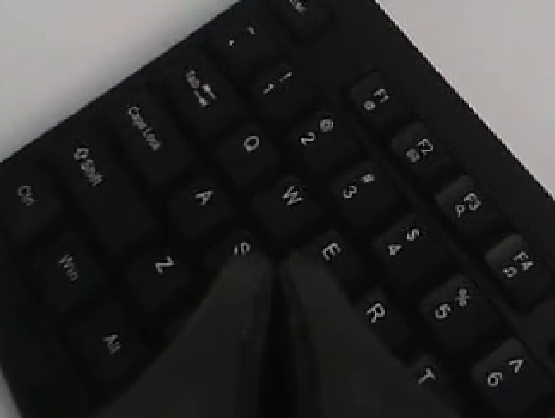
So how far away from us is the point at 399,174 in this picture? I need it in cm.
22.9 centimetres

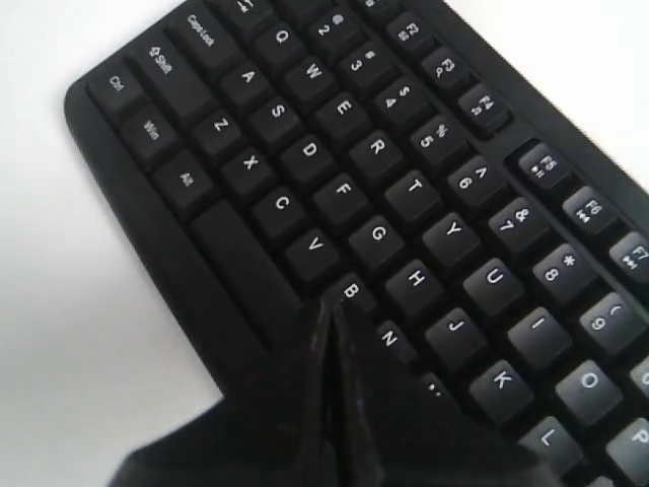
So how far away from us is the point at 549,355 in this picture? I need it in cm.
14.8 centimetres

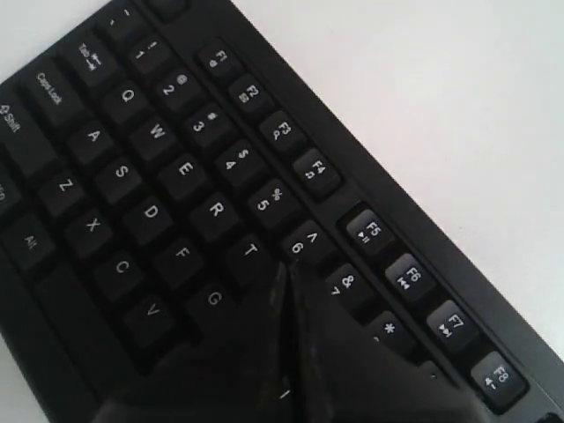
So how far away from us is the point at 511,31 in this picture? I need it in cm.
18.7 centimetres

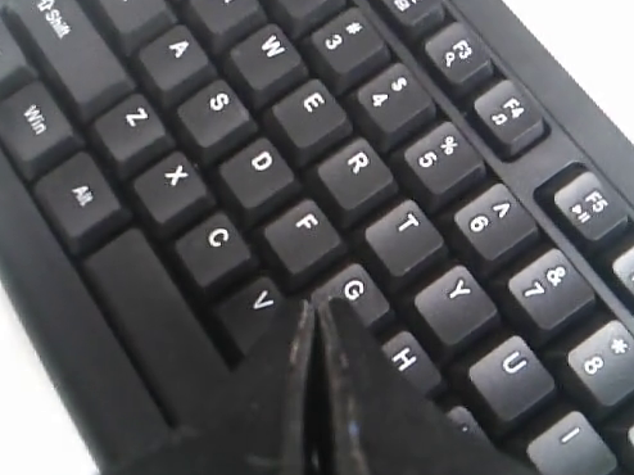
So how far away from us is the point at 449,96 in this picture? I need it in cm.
15.6 centimetres

